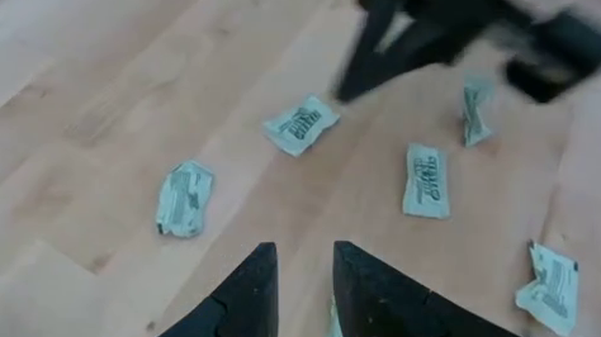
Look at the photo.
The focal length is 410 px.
> Distance of the point at <368, 228> relative to the sachet at <299, 122>? Round it. Use a full sentence.
A string stretched from the sachet at <299, 122> to the point at <368, 228> would measure 9 centimetres.
> Say the depth of the sachet at <299, 122>. Round it. Use a full sentence.
The camera is separated from the sachet at <299, 122> by 31 centimetres.
> Which one is deeper in the image, the point at <53, 326> or the point at <47, 114>? Use a full sentence.
Looking at the point at <47, 114> and the point at <53, 326>, the one further back is the point at <47, 114>.
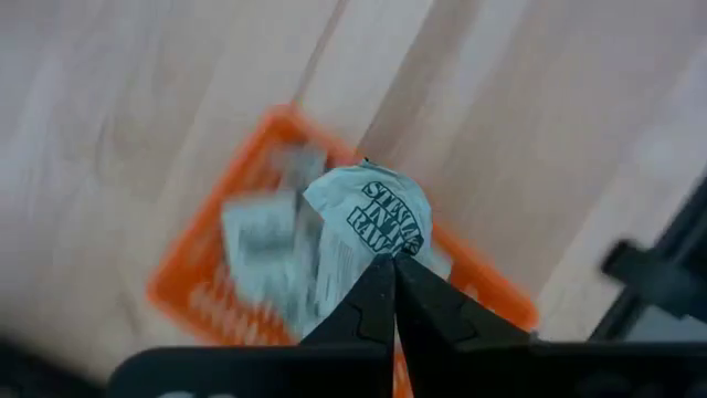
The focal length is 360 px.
> Distance of the point at <323, 113> relative to the point at <314, 280>? Round it. Use a full sentence.
A string stretched from the point at <314, 280> to the point at <323, 113> would measure 9 centimetres.
> Say the depth of the point at <314, 280>. Round it. Use a full sentence.
The camera is separated from the point at <314, 280> by 16 centimetres.
> Which one is deeper in the image, the point at <323, 113> or the point at <249, 220>? Use a full sentence.
Looking at the point at <249, 220> and the point at <323, 113>, the one further back is the point at <323, 113>.
